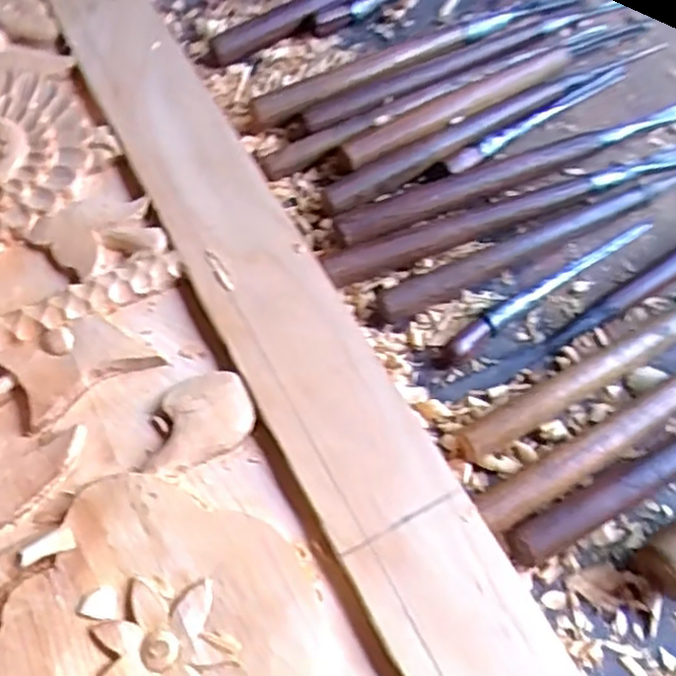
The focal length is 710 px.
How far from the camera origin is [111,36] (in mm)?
372

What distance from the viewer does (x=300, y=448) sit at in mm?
261

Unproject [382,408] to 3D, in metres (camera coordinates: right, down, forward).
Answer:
(0.017, 0.027, 0.268)

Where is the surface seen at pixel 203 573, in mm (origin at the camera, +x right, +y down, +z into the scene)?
(-45, 79, 240)

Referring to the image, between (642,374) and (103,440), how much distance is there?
244 millimetres

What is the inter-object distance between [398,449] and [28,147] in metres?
0.223

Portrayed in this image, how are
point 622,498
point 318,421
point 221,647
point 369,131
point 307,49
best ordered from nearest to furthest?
1. point 221,647
2. point 318,421
3. point 622,498
4. point 369,131
5. point 307,49

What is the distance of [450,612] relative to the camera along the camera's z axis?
0.778 ft

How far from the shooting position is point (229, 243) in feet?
1.007

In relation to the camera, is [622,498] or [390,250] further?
[390,250]

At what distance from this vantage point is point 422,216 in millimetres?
374

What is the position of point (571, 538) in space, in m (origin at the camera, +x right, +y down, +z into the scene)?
(0.097, 0.083, 0.294)

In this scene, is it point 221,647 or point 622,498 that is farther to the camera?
point 622,498

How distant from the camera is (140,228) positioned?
0.310 metres

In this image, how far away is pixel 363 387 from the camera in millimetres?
273

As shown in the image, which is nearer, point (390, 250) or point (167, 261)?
point (167, 261)

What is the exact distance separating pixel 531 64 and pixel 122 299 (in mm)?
298

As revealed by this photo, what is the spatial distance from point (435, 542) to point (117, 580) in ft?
0.357

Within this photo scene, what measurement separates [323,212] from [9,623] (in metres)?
0.244

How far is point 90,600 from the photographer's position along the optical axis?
9.21 inches

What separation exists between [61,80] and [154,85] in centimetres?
4.5

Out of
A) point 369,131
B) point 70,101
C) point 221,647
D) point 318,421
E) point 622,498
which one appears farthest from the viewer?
point 369,131

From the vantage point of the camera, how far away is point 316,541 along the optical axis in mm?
251
